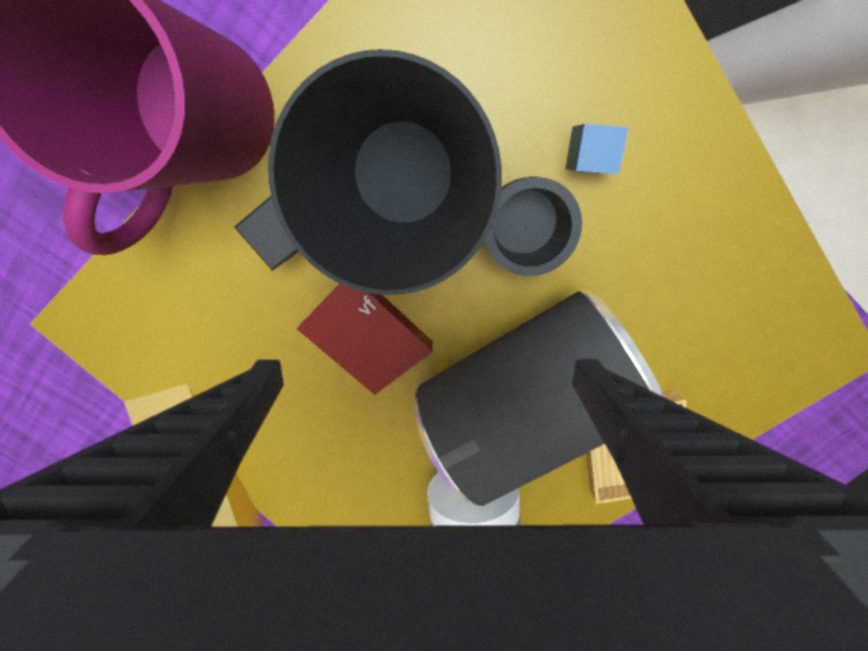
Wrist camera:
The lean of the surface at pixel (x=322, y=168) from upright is 9°.
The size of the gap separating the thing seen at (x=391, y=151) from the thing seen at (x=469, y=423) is 6.1 centimeters.
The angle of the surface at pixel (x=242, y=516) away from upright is 1°.
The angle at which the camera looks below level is 70°.
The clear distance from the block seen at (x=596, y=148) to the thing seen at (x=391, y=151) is 5.4 centimeters.
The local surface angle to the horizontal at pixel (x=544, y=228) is 1°.
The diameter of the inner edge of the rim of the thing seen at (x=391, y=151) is 7.7 centimeters.
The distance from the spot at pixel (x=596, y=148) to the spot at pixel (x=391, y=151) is 10.1 centimeters.
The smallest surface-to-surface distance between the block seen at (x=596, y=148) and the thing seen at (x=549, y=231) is 0.9 centimeters.
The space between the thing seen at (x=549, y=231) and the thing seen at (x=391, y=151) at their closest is 1.4 centimeters.
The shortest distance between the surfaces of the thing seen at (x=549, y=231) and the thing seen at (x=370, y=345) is 6.1 centimeters.
